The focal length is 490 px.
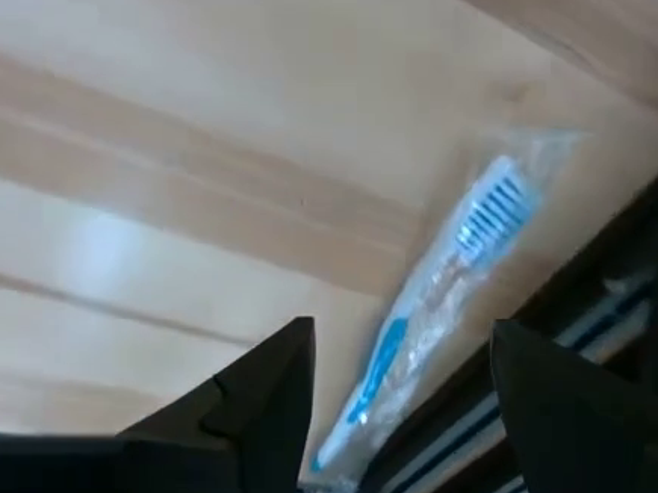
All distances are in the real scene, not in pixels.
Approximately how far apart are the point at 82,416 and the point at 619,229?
216mm

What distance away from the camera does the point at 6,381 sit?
0.194 m

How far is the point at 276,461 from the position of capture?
74mm

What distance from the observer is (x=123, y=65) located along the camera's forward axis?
0.363 feet

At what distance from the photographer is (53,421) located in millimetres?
214

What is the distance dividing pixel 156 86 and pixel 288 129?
0.102 ft

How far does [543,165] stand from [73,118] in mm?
117

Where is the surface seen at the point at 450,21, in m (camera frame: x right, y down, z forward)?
(0.026, -0.048, 0.102)

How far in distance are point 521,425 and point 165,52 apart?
10.5 centimetres

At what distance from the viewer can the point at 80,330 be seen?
17.3 centimetres

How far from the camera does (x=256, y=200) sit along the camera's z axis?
134 millimetres

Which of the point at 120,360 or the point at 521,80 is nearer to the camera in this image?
the point at 521,80

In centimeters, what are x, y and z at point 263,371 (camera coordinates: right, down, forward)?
(-1.0, 2.0, 7.7)

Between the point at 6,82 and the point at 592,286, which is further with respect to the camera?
the point at 592,286

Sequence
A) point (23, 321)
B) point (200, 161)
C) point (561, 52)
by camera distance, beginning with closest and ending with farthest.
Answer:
point (561, 52) < point (200, 161) < point (23, 321)

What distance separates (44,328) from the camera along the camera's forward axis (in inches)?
6.78

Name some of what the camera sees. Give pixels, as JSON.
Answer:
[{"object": "clear wrapper", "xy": [436, 304]}]

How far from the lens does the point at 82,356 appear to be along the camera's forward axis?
0.183 metres
